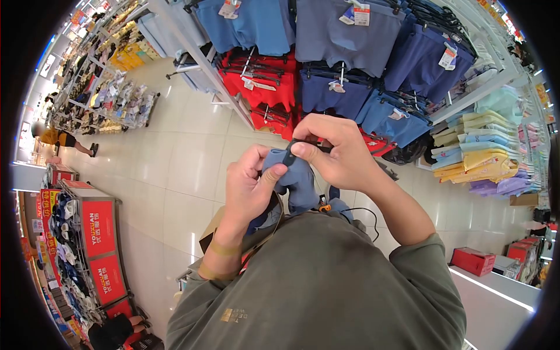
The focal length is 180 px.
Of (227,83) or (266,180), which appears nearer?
(266,180)

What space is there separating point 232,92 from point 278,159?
80.1 centimetres

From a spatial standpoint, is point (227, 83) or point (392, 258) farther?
point (227, 83)

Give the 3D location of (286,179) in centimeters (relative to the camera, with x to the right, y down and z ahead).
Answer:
(-0.5, 0.0, 26.8)

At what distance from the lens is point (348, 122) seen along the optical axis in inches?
7.37

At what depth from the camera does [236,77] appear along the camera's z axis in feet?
2.25

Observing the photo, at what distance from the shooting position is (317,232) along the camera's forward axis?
1.124ft

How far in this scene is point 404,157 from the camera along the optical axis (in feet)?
4.26

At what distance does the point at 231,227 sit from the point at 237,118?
4.784ft

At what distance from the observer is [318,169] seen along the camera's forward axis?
21.8 centimetres

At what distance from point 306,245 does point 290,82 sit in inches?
25.32

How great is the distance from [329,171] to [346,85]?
2.111ft

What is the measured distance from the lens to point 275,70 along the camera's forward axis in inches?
24.31

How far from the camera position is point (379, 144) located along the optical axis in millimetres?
1060

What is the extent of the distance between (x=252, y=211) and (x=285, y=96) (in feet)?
2.18

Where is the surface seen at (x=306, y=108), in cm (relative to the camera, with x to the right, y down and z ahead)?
(9.3, -39.1, 93.4)

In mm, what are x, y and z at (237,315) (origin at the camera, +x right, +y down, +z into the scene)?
(-68, 178, 177)

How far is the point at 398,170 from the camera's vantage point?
4.717 feet

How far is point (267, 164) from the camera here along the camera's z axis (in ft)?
0.80

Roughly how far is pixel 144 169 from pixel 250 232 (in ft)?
6.20
